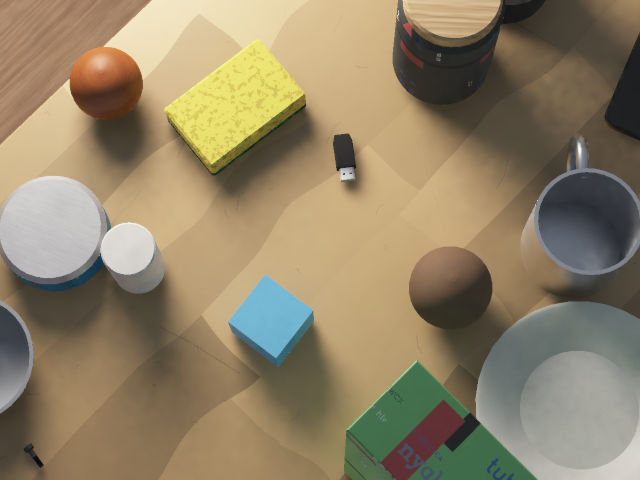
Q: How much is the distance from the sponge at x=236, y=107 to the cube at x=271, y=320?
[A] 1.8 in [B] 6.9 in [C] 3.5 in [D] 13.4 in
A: [B] 6.9 in
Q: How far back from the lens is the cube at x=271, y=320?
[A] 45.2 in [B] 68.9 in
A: [A] 45.2 in
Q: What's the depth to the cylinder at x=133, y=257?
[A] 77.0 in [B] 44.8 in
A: [B] 44.8 in
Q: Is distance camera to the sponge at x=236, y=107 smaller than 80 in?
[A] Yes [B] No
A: [A] Yes
